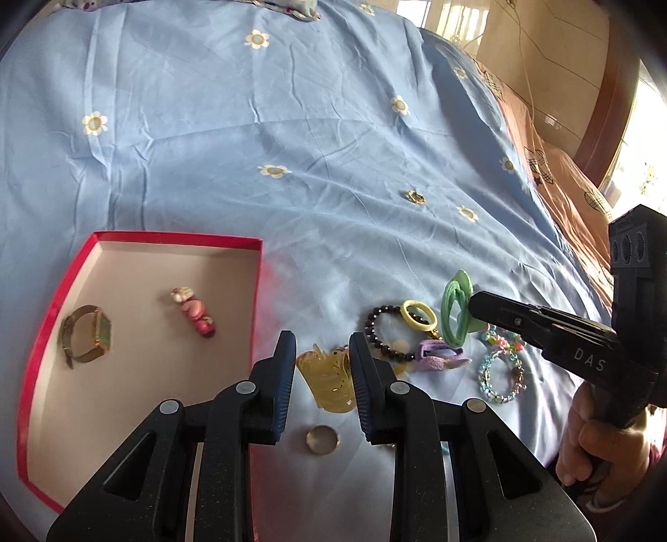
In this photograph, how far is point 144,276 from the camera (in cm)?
21.7

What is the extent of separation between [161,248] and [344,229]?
20.3 cm

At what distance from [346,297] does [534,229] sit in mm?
528

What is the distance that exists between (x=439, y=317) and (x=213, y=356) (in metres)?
0.216

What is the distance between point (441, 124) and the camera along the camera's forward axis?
20.06 inches

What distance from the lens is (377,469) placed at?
0.140 m

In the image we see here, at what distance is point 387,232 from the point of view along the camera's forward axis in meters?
0.290

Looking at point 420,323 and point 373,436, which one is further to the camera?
point 420,323

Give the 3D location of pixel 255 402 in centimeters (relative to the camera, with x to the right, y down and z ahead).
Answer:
(-2.1, 4.1, 7.4)

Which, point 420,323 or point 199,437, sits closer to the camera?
point 199,437

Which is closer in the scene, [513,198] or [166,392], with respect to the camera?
[166,392]

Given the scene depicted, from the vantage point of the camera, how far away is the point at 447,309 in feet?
0.517

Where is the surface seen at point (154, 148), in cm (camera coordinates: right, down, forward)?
(-26.5, -20.0, 30.9)

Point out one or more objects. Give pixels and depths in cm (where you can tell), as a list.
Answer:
- pale bead bracelet [500,377]
- gold watch [89,338]
- tie [454,311]
- black bead bracelet [377,333]
- gold ring [322,439]
- purple bow [438,358]: 18.7 cm

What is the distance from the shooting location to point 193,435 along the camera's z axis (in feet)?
0.204

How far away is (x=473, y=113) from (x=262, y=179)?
576 mm

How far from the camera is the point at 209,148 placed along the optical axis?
0.349 meters

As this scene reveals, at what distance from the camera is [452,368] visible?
18.8 cm
